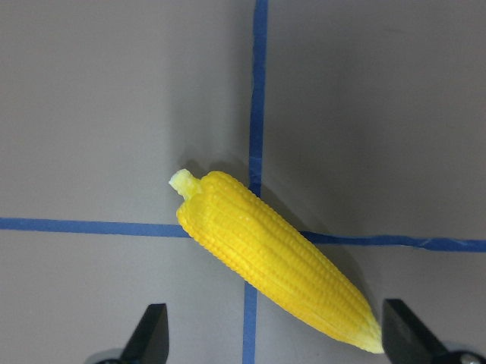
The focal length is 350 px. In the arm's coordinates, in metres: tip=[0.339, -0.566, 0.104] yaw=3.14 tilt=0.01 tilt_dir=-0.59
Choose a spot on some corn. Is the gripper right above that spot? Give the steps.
Corn: pixel (225, 218)
Spot straight below the gripper: (266, 260)
Error right in the image ≈ -0.026 m
Error up in the image ≈ 0.029 m
Image right, in the arm's axes = (cos(yaw), sin(yaw)) = (cos(3.14), sin(3.14)) = (-1.000, 0.002)
Image up, in the arm's axes = (-sin(yaw), cos(yaw)) = (-0.002, -1.000)
Move = error right × image right + error up × image up = -0.026 × (-1.000, 0.002) + 0.029 × (-0.002, -1.000) = (0.026, -0.029) m
New position = tip + move = (0.339, -0.566) + (0.026, -0.029) = (0.365, -0.595) m
Distance to move = √(0.026² + (-0.029)²) = 0.039 m
Lined up (within 0.02 m)? 0.039 ≥ 0.02, so no
